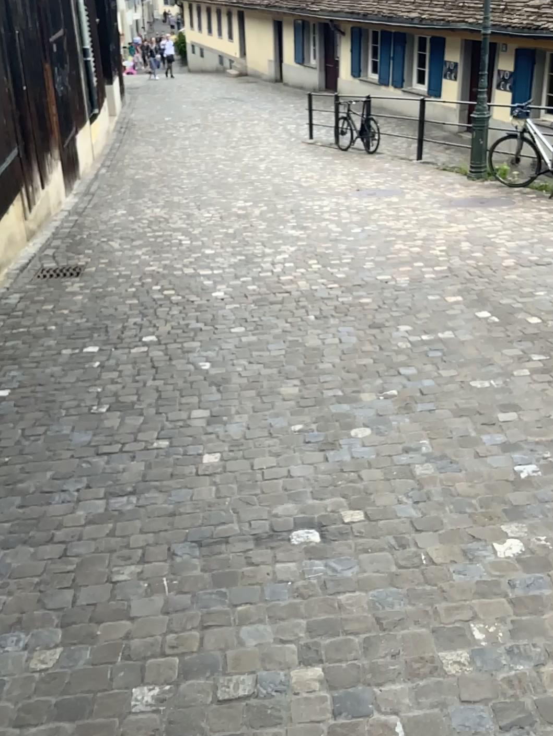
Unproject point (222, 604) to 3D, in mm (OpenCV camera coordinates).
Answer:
(-159, 699, 2522)

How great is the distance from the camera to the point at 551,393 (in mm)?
3860

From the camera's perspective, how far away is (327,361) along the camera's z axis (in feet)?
14.7

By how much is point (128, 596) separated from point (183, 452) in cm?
103

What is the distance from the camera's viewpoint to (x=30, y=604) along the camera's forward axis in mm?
2599

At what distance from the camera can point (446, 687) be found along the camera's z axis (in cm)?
212

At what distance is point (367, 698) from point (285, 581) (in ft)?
1.86

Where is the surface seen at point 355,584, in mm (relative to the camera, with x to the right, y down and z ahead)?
(239, 654, 2560)

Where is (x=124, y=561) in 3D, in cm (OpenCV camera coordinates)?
(-50, 63, 279)

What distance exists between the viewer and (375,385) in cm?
414

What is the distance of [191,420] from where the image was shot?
12.7ft

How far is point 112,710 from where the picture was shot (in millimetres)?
2147

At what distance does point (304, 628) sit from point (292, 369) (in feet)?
7.03

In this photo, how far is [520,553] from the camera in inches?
104

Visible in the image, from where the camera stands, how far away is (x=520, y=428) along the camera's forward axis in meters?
3.53
